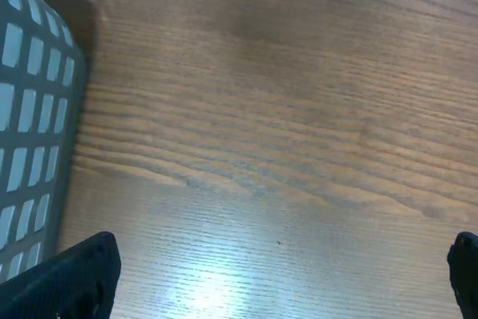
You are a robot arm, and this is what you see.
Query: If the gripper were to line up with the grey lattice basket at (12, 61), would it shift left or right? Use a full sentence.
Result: To grasp the grey lattice basket, the jaws have to slide left.
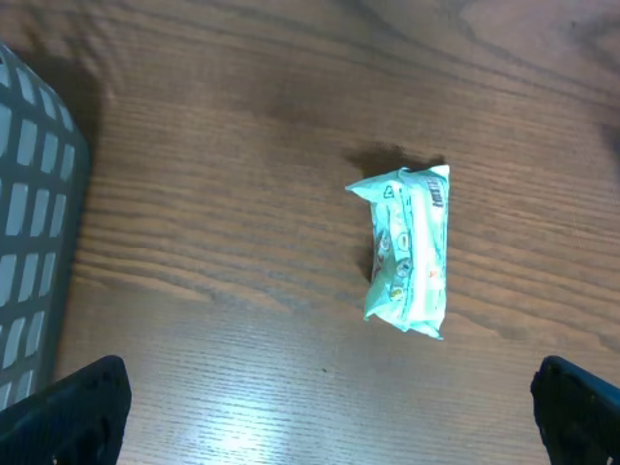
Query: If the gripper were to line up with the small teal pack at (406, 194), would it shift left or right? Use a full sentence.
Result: To grasp the small teal pack at (406, 194), the jaws have to slide right.
